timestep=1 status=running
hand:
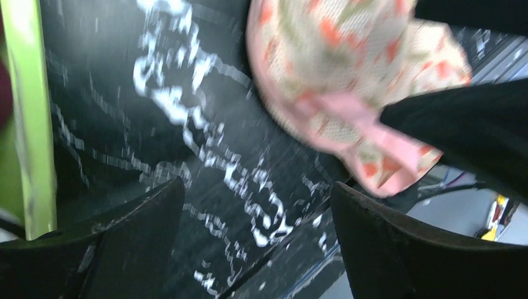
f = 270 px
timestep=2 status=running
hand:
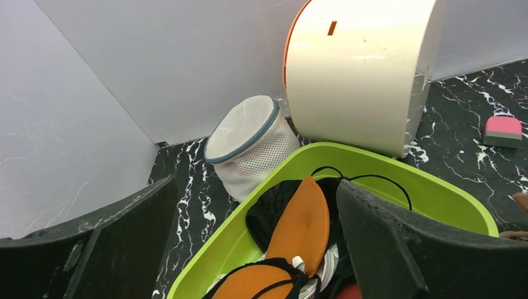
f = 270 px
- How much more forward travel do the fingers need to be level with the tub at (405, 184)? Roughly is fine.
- 12 cm
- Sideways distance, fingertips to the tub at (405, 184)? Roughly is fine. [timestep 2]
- 20 cm right
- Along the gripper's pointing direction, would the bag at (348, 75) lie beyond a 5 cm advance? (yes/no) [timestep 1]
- yes
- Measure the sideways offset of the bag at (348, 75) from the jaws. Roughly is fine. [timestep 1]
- 7 cm right
